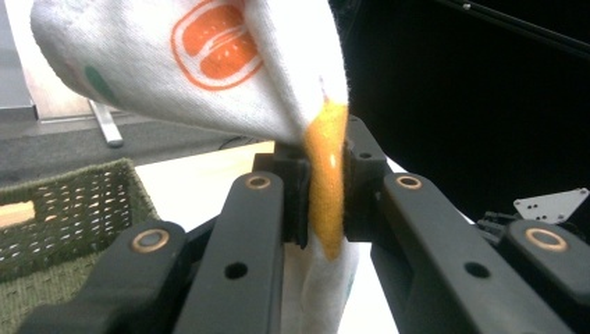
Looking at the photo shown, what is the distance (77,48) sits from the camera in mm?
91

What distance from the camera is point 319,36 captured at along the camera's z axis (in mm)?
89

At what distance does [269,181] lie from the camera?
8.2cm

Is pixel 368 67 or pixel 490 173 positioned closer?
pixel 490 173

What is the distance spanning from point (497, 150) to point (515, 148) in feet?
0.193

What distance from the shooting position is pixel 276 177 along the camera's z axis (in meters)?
0.083

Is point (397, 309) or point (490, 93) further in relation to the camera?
point (490, 93)

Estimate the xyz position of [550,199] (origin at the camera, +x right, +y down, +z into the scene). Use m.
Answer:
(0.348, 0.044, 0.408)

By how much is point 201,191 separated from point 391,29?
1.295 m

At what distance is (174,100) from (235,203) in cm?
4.4

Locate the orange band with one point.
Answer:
[327, 181]

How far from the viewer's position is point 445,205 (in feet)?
0.234

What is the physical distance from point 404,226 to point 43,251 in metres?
0.387

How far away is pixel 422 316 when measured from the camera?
0.061 m

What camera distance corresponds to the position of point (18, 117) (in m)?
1.487

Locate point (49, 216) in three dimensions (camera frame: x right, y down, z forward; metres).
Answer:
(-0.248, 0.050, 0.302)

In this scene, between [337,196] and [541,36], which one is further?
[541,36]

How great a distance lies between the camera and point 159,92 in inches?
3.71
